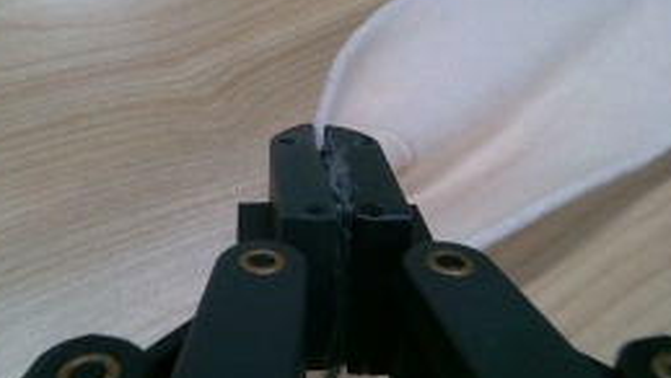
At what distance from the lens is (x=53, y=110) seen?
142 millimetres

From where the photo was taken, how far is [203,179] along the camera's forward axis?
146mm

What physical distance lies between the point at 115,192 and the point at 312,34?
8.2cm

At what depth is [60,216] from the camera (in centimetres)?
13.1

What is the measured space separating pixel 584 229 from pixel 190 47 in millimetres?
127

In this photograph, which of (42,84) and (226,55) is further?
(226,55)

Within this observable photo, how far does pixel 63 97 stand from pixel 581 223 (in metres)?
0.152

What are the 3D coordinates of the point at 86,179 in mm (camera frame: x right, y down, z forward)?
(-63, -2, 136)

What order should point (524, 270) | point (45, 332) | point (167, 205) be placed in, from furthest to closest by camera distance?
point (524, 270) → point (167, 205) → point (45, 332)

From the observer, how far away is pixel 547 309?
6.19 inches

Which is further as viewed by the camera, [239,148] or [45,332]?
[239,148]

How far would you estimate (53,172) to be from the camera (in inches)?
5.31

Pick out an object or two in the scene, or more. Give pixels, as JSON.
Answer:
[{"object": "sock", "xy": [571, 76]}]

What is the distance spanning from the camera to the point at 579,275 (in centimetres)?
16.5

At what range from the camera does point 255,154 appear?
0.506ft

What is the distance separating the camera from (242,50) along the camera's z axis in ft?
0.555

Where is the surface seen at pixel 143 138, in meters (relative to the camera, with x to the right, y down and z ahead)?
(-0.052, -0.014, 0.146)
